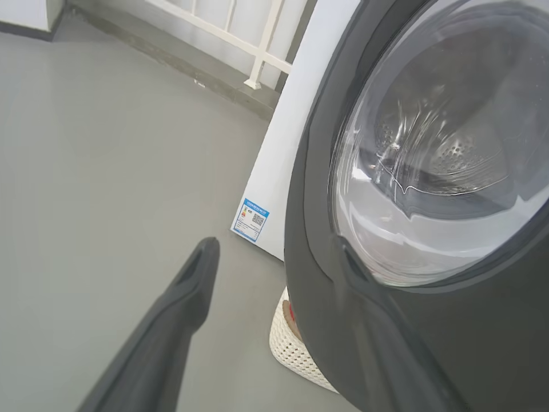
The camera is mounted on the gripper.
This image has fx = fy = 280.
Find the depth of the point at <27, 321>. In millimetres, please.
384 millimetres
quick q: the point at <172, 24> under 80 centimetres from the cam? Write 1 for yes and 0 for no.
0
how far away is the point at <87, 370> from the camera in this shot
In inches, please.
14.8 inches
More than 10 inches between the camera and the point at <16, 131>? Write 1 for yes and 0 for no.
1
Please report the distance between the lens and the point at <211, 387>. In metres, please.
0.436 metres
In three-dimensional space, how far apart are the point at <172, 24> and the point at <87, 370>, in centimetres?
123.9 centimetres
